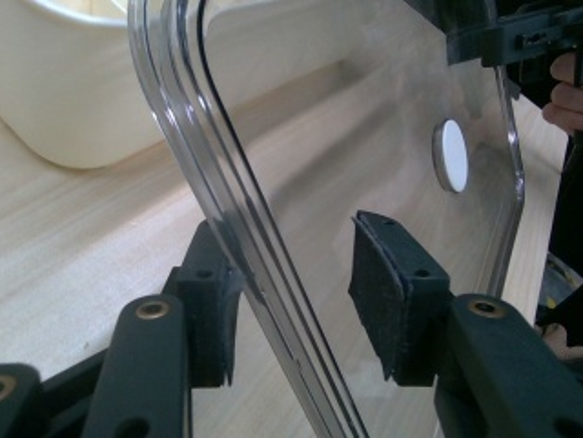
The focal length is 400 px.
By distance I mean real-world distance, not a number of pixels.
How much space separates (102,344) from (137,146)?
9.0cm

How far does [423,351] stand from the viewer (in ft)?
0.259

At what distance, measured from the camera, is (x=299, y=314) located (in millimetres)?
85

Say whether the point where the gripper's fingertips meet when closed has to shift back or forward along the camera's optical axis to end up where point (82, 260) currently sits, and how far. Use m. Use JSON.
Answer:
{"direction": "forward", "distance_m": 0.034}

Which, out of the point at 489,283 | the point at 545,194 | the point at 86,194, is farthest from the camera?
the point at 545,194

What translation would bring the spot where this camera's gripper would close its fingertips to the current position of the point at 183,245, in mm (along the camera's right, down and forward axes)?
(-49, 4, 59)

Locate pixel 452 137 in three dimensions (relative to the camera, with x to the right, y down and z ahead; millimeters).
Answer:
(105, -53, 268)

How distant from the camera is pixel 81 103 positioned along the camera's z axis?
133 millimetres

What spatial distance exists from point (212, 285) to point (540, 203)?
0.375 m

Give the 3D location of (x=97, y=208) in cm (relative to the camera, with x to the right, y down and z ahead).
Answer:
(-8.3, -0.4, 16.3)

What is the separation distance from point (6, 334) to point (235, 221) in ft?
0.333

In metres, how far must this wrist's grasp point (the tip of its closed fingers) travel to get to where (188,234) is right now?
0.079

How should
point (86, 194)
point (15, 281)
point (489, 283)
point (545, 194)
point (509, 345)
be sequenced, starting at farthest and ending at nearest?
1. point (545, 194)
2. point (489, 283)
3. point (86, 194)
4. point (15, 281)
5. point (509, 345)

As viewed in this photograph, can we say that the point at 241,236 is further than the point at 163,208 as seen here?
No

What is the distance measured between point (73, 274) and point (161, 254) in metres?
0.035

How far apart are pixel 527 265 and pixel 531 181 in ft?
0.396

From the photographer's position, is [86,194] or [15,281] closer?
[15,281]

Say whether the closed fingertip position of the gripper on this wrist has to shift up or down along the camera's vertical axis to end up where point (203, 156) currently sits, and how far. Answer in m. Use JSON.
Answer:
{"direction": "up", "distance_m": 0.020}

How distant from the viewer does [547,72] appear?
1.079 ft

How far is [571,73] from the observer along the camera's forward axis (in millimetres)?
301

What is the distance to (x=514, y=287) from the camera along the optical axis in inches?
10.76

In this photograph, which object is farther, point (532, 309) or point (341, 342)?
point (532, 309)

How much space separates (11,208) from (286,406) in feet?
0.435

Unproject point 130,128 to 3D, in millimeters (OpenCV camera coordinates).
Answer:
(-69, -38, 163)

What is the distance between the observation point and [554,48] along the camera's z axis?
0.264m

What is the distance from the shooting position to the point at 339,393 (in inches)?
3.49

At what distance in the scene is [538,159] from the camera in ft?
1.393
